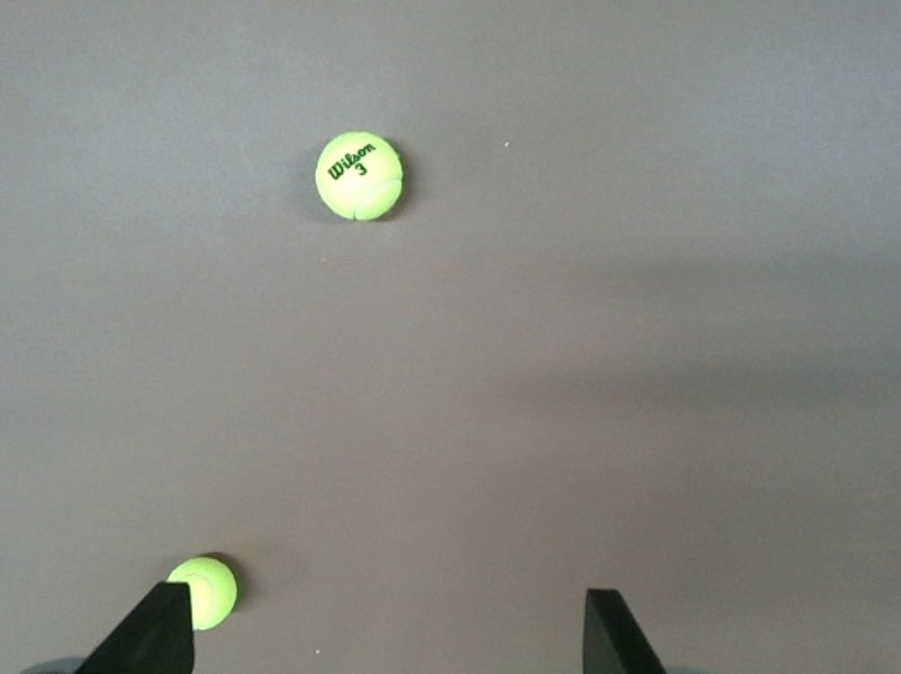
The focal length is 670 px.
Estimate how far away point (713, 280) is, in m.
0.576
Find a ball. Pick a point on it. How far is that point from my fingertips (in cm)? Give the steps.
Where the fingertips would meet: at (389, 625), depth ≈ 16.4 cm
Ball: at (359, 174), depth ≈ 51.2 cm
Ahead = object depth − fingertip depth = 51.2 − 16.4 = 34.8 cm
Right of the fingertips ≈ -4.5 cm
Down from the fingertips ≈ -21.7 cm
Total distance = √(ahead² + right² + down²) = √(34.8² + (-4.5)² + (-21.7)²) = 41.3 cm
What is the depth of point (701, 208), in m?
0.561
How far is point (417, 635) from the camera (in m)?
0.681
